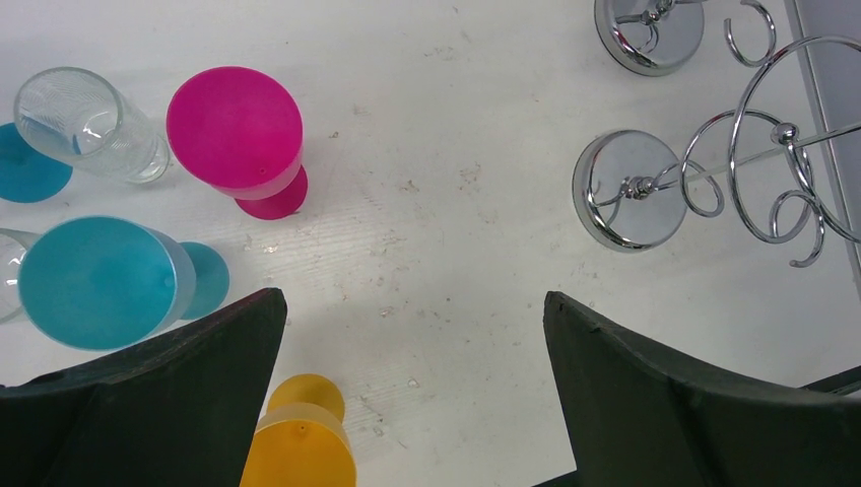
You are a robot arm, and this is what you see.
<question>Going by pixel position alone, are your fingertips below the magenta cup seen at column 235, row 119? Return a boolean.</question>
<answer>true</answer>
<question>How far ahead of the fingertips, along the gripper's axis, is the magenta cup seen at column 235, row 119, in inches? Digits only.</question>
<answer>6.4</answer>
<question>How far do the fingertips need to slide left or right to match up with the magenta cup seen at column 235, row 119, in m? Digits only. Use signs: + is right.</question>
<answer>-0.123</answer>
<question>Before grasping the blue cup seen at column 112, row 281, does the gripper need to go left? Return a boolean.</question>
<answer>true</answer>
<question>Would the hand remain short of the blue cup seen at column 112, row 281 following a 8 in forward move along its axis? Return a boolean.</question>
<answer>false</answer>
